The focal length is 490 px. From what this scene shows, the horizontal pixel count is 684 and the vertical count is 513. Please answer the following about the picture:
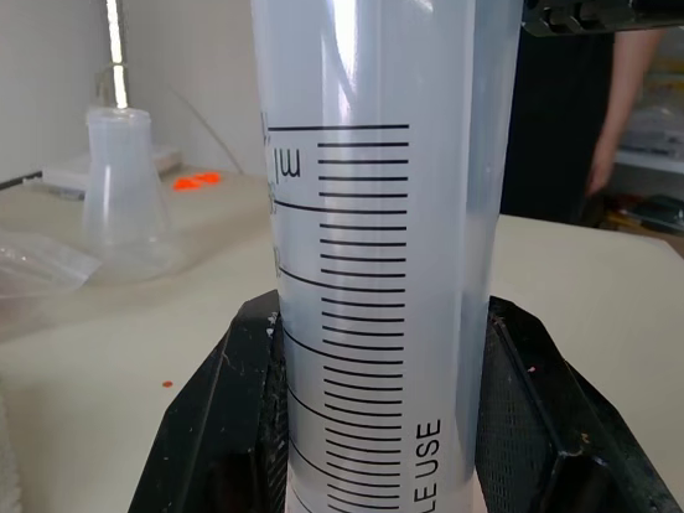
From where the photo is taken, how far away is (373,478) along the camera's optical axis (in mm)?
76

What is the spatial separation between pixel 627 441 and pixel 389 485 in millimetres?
34

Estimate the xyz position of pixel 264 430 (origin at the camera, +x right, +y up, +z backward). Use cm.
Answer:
(-1.0, -2.3, -6.3)

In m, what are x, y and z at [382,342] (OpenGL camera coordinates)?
(0.005, -0.012, -0.068)

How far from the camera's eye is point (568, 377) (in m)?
0.066

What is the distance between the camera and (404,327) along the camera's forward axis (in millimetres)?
68

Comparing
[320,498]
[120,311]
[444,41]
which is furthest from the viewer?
[120,311]

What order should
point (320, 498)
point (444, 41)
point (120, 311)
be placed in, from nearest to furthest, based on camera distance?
point (444, 41) → point (320, 498) → point (120, 311)

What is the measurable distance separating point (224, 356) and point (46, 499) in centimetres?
20.2

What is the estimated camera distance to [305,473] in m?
0.082

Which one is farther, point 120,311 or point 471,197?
point 120,311

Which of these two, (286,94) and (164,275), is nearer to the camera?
(286,94)

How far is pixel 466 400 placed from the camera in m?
0.076

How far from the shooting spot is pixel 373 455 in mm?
75

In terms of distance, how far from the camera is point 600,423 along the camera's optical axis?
6.2cm

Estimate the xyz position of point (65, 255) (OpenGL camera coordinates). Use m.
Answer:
(-0.203, 0.000, -0.352)

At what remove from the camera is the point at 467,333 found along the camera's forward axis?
7.2 centimetres

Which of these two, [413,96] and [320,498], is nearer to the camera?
[413,96]

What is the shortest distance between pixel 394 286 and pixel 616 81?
0.976 m

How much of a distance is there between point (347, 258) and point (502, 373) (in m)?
0.029

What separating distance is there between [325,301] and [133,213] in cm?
36.5

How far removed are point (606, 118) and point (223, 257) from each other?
767 millimetres

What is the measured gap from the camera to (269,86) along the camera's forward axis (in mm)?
67
